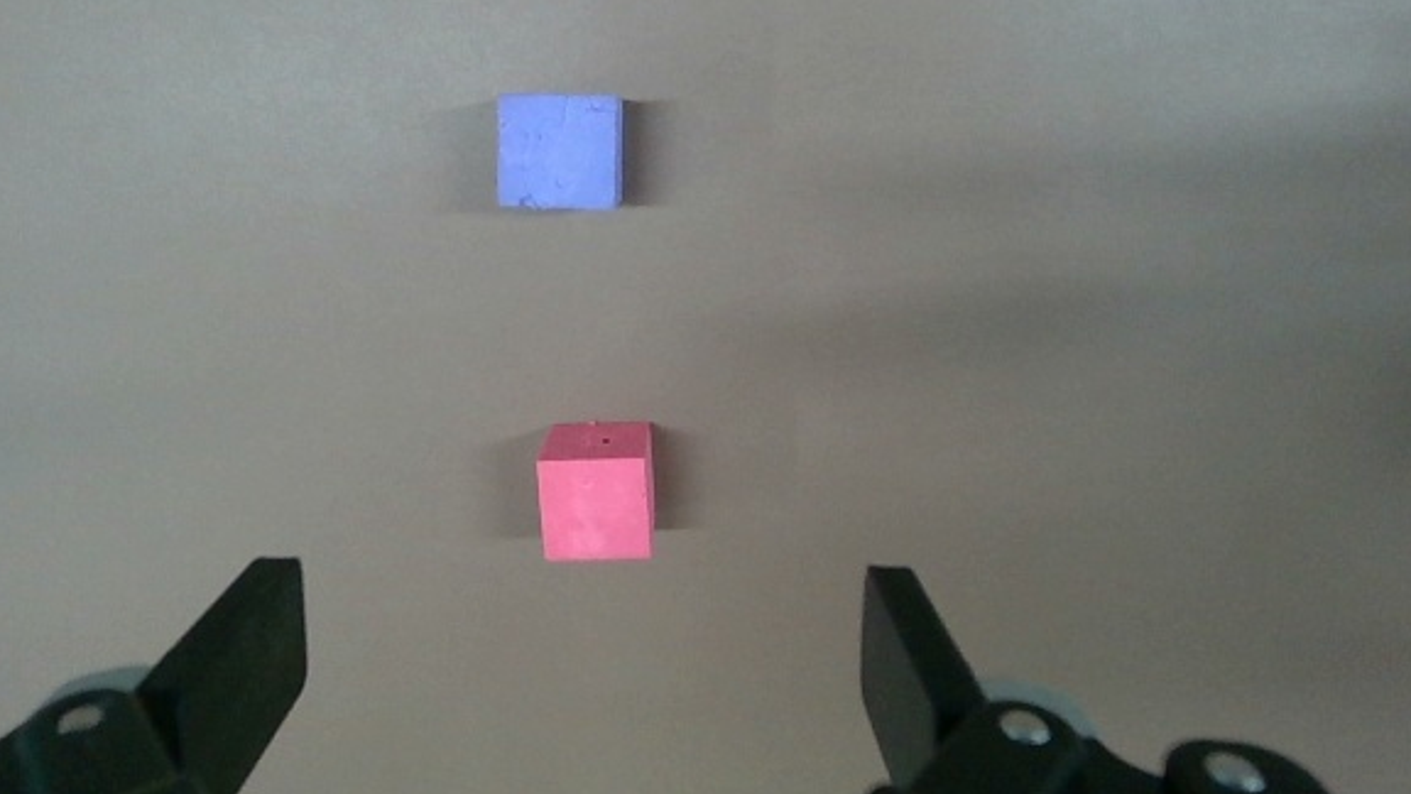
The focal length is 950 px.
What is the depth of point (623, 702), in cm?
60.4
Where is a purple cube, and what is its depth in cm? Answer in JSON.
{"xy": [557, 153], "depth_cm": 49.1}
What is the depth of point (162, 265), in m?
0.57
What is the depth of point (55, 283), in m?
0.58
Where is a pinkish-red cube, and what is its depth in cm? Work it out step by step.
Pixel: (598, 488)
Opposite edges: (596, 422), (596, 559)
Apparent size = 559 - 422 = 137 px
Real size ~ 7.8 cm
Depth = focal length * real size / apparent size = 950 * 7.8 / 137 = 54.1 cm
